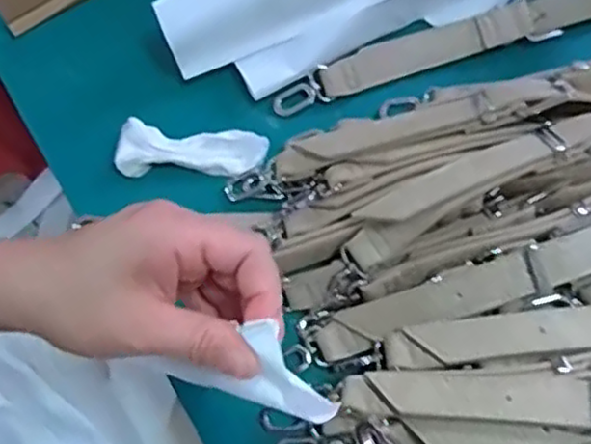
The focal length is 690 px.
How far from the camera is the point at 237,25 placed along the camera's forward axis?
0.45m

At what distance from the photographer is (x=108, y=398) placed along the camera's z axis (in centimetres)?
52.2

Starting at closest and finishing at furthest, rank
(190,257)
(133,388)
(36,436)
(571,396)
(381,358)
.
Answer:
1. (190,257)
2. (571,396)
3. (381,358)
4. (36,436)
5. (133,388)

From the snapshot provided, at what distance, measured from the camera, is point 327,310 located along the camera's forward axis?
16.55 inches

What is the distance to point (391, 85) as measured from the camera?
0.48 metres

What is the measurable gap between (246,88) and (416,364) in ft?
0.70

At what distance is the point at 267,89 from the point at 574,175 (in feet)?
0.66

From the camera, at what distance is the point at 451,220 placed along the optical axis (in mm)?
414

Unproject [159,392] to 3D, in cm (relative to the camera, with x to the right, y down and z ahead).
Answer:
(-10.5, 13.1, 52.8)

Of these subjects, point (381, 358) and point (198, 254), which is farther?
point (381, 358)

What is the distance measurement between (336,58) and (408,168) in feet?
0.36

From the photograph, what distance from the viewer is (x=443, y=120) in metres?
0.41

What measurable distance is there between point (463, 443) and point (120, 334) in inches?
7.53

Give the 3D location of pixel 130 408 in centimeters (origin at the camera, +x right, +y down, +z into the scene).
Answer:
(-12.6, 14.3, 52.2)

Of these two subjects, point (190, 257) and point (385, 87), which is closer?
point (190, 257)

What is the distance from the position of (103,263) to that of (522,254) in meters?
0.24

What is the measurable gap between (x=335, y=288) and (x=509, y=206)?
112 millimetres

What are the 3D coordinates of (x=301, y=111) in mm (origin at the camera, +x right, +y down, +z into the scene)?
(4, -76, 472)

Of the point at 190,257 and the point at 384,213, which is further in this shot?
the point at 384,213

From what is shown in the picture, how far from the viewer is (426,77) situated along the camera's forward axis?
0.48 meters

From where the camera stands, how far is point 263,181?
1.470 ft

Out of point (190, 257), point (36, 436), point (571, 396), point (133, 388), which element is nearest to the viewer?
point (190, 257)

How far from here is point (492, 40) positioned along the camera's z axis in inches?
19.01
